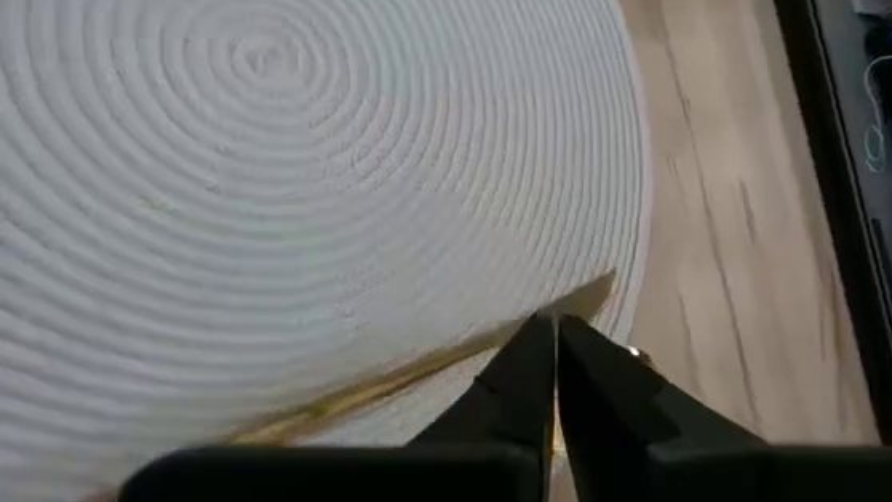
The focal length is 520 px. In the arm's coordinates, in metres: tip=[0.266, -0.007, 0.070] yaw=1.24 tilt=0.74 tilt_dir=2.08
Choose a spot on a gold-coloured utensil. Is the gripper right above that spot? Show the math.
Gold-coloured utensil: at (371, 390)
Where the gripper would land: (409, 338)
Offset right in the image ≈ -0.013 m
Offset up in the image ≈ -0.018 m
Image right, in the arm's axes = (cos(yaw), sin(yaw)) = (cos(1.24), sin(1.24)) = (0.325, 0.946)
Image up, in the arm's axes = (-sin(yaw), cos(yaw)) = (-0.946, 0.325)
Move = offset right × image right + offset up × image up = -0.013 × (0.325, 0.946) + (-0.018) × (-0.946, 0.325) = (0.013, -0.018) m
Goal = tip + move = (0.266, -0.007) + (0.013, -0.018) = (0.279, -0.025) m
Distance to move = √(0.013² + (-0.018)²) = 0.022 m
Lined up (within 0.02 m)? 0.022 ≥ 0.02, so no
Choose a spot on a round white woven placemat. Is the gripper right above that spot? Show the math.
Round white woven placemat: at (272, 154)
Where the gripper would land: (409, 338)
Offset right in the image ≈ -0.049 m
Offset up in the image ≈ 0.057 m
Image right, in the arm's axes = (cos(yaw), sin(yaw)) = (cos(1.24), sin(1.24)) = (0.325, 0.946)
Image up, in the arm's axes = (-sin(yaw), cos(yaw)) = (-0.946, 0.325)
Move = offset right × image right + offset up × image up = -0.049 × (0.325, 0.946) + 0.057 × (-0.946, 0.325) = (-0.070, -0.028) m
Goal = tip + move = (0.266, -0.007) + (-0.070, -0.028) = (0.196, -0.035) m
Distance to move = √((-0.070)² + (-0.028)²) = 0.075 m
Lined up (within 0.02 m)? 0.075 ≥ 0.02, so no
